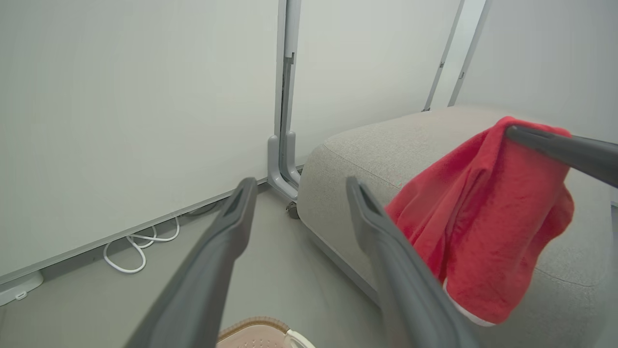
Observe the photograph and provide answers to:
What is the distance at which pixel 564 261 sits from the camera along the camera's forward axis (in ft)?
0.946

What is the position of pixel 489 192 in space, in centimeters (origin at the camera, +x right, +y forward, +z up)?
(14.6, 18.8, -2.1)

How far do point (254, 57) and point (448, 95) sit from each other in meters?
1.254

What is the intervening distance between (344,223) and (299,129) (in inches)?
18.66

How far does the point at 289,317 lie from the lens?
532 mm

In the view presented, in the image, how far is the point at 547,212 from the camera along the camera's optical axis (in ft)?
0.547

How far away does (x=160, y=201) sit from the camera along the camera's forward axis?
24.95 inches

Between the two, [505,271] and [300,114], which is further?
[300,114]

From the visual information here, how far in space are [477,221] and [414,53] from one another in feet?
3.920

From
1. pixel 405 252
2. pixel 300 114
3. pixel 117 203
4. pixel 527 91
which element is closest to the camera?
pixel 405 252

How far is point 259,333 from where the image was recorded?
14.97 inches

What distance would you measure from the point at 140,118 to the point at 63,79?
14.4 centimetres

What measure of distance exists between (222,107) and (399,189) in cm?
49.9

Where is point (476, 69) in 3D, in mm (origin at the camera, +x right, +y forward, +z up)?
(905, 1243, 530)

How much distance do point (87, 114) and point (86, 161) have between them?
10.1 cm

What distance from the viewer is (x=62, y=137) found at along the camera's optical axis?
0.437 metres

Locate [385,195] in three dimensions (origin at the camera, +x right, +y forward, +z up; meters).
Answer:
(0.138, 0.426, -0.050)

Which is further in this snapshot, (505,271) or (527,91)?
(527,91)

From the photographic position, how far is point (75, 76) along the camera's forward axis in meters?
0.414

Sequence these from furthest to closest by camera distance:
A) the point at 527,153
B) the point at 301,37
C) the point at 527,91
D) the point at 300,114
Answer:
the point at 527,91 > the point at 300,114 > the point at 301,37 > the point at 527,153

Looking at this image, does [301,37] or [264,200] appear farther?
[264,200]

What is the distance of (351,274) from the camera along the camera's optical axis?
55.2 centimetres

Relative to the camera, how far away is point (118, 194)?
1.810 ft
